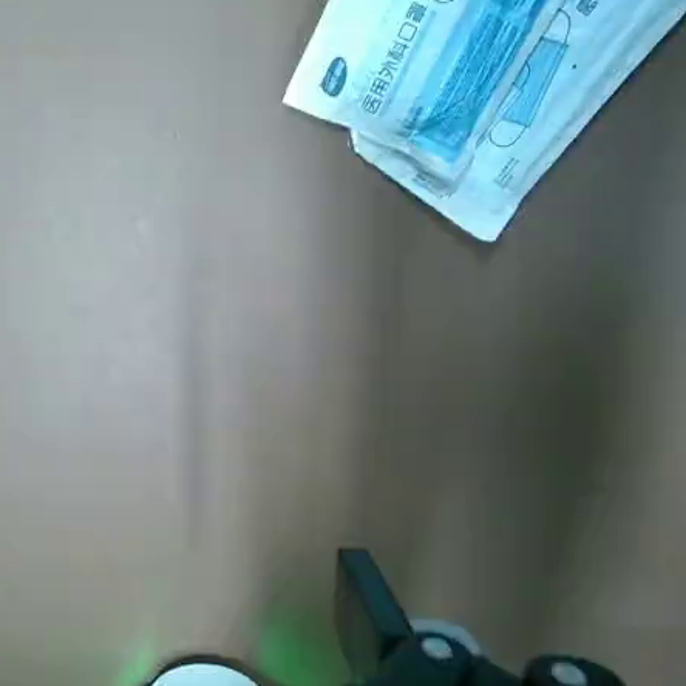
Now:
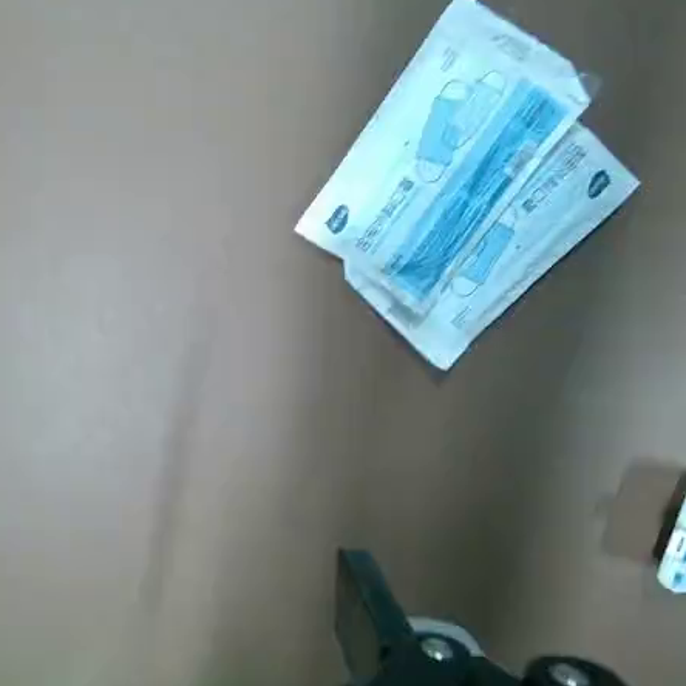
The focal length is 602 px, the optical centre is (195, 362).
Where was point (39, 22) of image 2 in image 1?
out of view
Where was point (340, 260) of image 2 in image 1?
[345, 129]
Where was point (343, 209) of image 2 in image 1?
[340, 62]
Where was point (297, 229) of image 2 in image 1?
[286, 100]
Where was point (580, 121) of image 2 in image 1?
out of view
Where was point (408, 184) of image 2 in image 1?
[419, 11]
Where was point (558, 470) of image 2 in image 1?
[642, 335]
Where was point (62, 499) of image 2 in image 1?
[82, 451]
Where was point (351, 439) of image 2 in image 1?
[388, 339]
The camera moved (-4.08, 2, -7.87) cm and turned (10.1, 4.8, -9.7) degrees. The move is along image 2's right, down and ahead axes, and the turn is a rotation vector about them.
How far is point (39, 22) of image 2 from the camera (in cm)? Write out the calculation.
In image 1: out of view, so can't triangulate
Depth by eye ≈ 54.3 cm
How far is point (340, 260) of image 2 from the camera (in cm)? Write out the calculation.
In image 1: (345, 129)
Lens distortion: small
With the camera's turn undone = (345, 129) rotated by (-10.1, -4.8, 9.7) degrees = (313, 269)
Shift in x = 313 − 340 = -27 px
Pixels from centre = 313 − 195 = 118 px
Depth = (focal length × move right − pixels from centre × move ahead) / shift = (602 × (-4.08) − 118 × (-7.87)) / (-27) = (-2456.16 − (-928.66)) / (-27) = -1527.5 / (-27) = 56.6 cm
